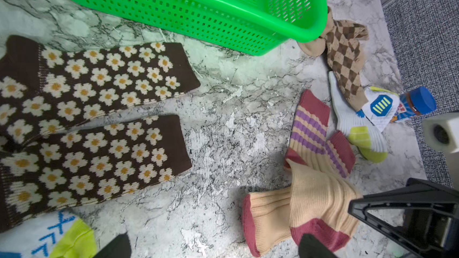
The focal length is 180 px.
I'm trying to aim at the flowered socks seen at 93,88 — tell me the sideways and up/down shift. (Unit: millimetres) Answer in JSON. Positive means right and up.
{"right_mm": -131, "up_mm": 47}
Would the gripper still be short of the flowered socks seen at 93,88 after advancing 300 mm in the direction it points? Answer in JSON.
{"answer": false}
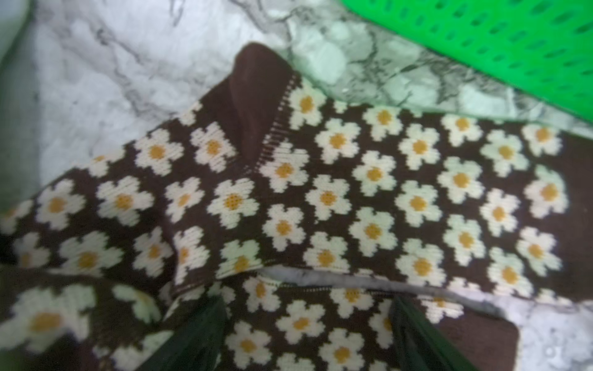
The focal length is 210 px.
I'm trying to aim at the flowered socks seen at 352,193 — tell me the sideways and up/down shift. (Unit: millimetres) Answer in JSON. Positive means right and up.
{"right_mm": 22, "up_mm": 44}
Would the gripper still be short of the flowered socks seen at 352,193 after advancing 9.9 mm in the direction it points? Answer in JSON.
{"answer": true}
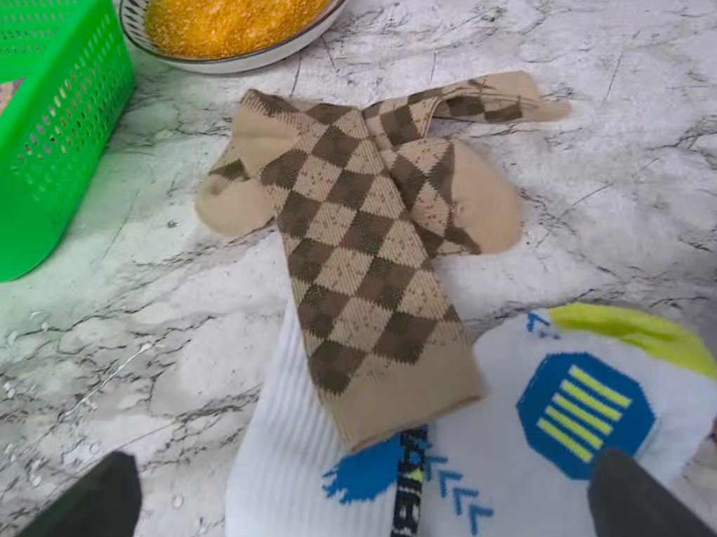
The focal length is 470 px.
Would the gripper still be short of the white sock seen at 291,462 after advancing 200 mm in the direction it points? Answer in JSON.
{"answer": false}
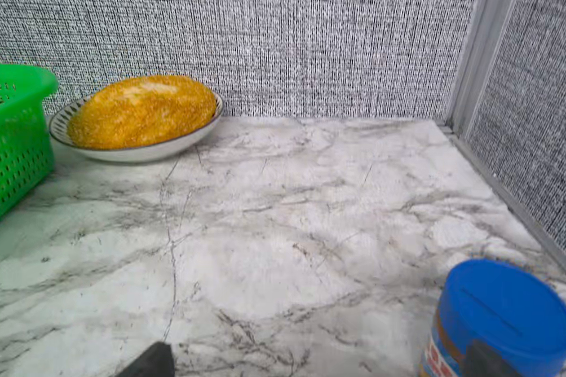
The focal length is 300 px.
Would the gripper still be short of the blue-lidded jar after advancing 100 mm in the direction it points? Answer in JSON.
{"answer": false}
